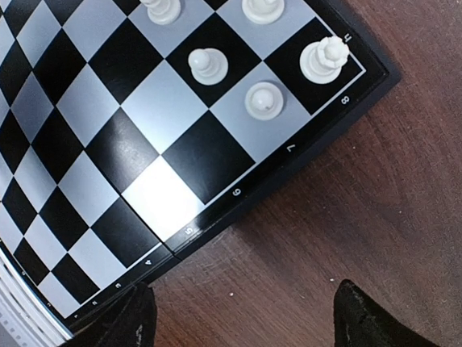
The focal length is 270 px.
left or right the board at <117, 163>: left
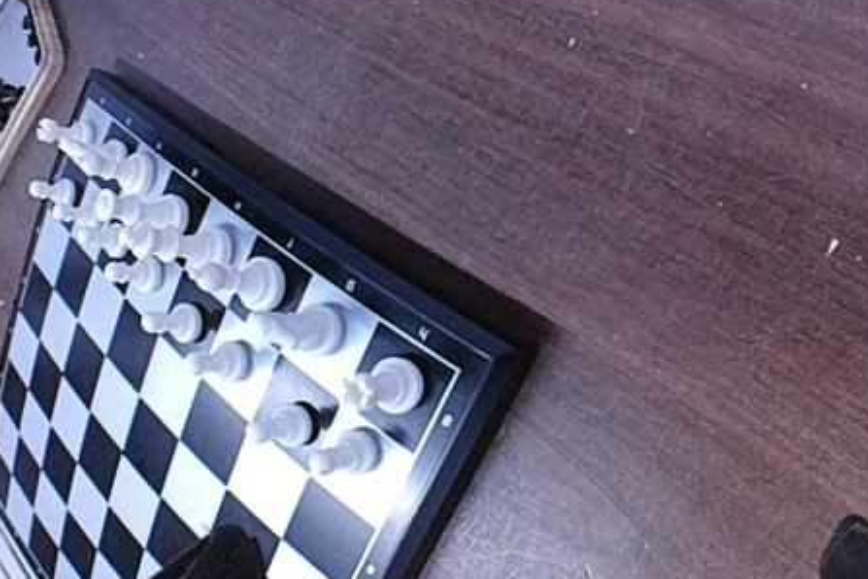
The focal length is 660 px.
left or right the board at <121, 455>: left
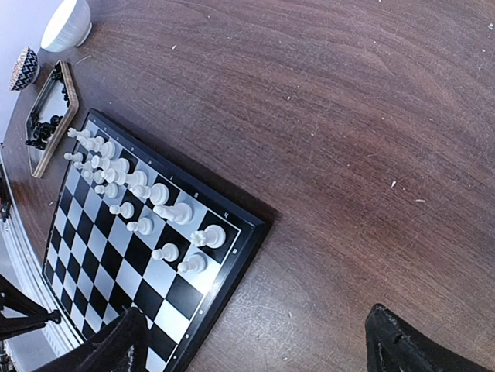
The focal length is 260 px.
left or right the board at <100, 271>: left
